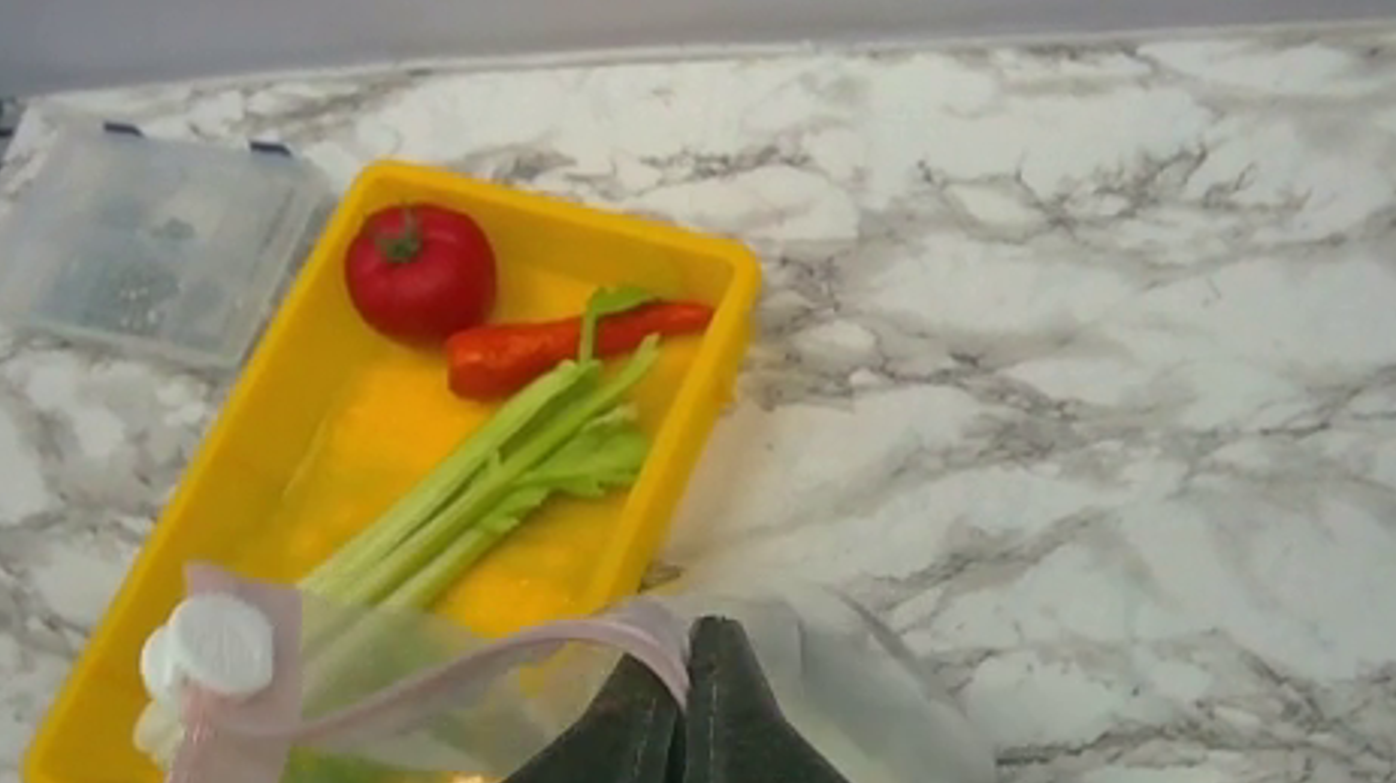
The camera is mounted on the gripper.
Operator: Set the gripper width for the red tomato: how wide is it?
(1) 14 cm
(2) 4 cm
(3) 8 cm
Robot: (3) 8 cm
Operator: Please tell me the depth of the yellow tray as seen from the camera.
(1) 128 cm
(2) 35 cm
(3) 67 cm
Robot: (3) 67 cm
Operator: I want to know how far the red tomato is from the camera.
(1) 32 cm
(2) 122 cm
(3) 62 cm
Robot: (3) 62 cm
